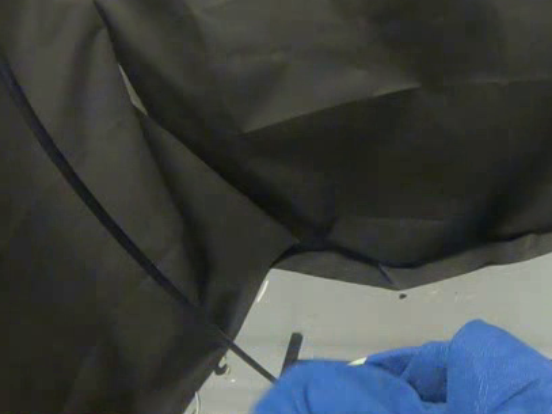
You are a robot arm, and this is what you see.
Q1. Farther one, point (x=236, y=258) or point (x=270, y=162)?
A1. point (x=236, y=258)

Q2. Find the distance between point (x=323, y=323) and the camera. Give it in m. A rough figure will do.
A2. 1.05m

Q3. I need to know which of point (x=301, y=103) and point (x=189, y=334) is farther from the camera.
A3. point (x=189, y=334)

Q4. Could you estimate how far point (x=313, y=276) is from the camera, in m? A rough figure will do.
A4. 1.17m

